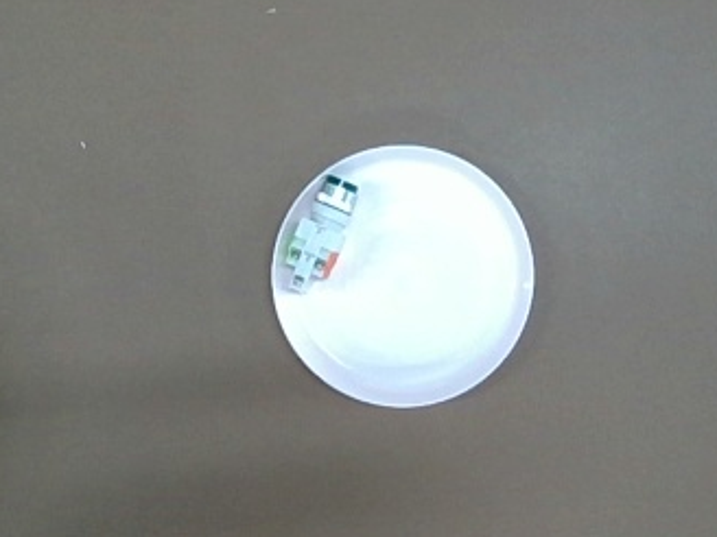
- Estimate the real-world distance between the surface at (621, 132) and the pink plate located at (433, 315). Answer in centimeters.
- Just about 18.7 centimeters.
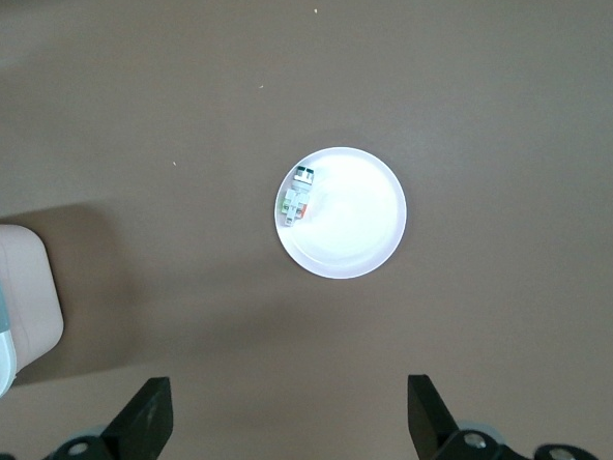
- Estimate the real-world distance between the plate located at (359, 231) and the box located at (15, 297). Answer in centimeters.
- Just about 45.8 centimeters.
